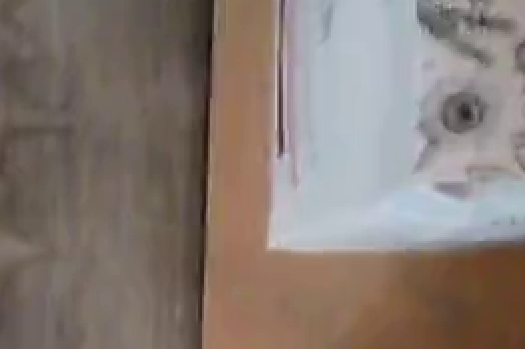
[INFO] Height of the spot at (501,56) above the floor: 25.7 centimeters.
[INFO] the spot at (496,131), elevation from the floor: 25.8 centimeters.
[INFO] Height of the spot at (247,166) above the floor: 7.0 centimeters.
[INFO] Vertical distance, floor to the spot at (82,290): 0.0 centimeters.
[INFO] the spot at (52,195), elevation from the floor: 0.0 centimeters.
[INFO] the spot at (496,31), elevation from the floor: 25.7 centimeters.
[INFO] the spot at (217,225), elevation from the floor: 6.9 centimeters.
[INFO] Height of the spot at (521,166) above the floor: 25.9 centimeters.
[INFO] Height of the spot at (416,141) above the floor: 25.3 centimeters.
